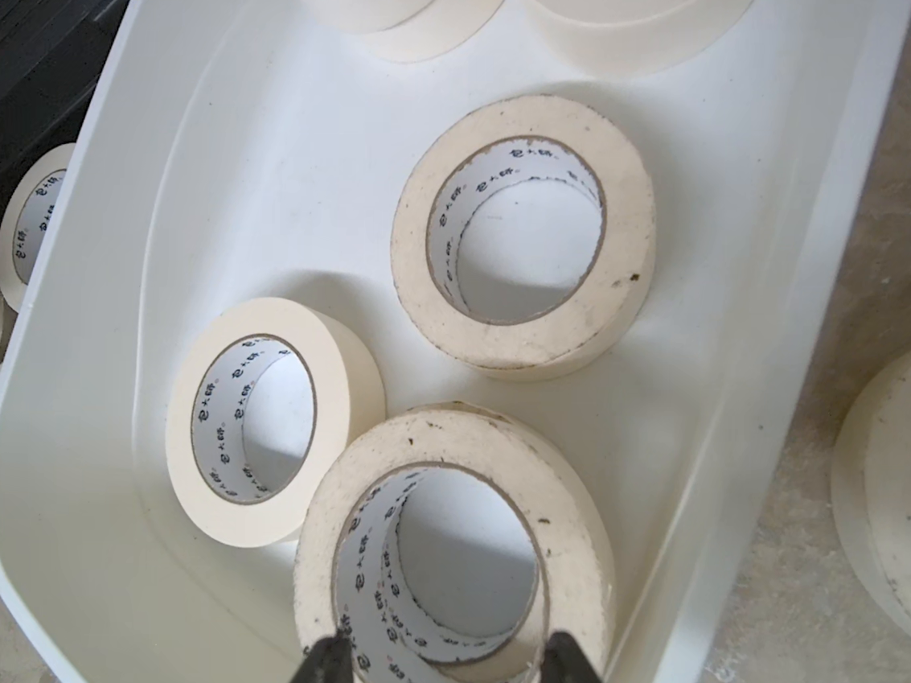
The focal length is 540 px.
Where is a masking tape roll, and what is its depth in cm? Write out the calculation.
Position in the image: (531, 138)
Edges: (523, 96), (523, 379)
Span in the image = 379 − 96 = 283 px
Real span ≈ 11.9 cm
Distance = focal length × real span ÷ span in the image = 540 × 11.9 ÷ 283 = 22.7 cm
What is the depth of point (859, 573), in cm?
19.6
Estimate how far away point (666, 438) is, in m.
0.233
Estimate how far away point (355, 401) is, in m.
0.258
